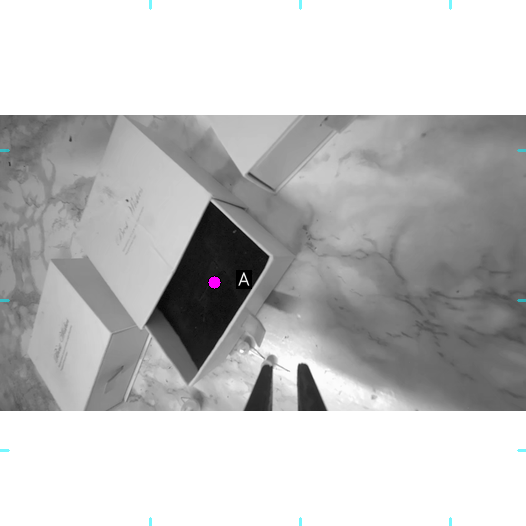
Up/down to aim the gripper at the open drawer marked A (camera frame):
up
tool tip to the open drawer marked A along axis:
3.9 cm
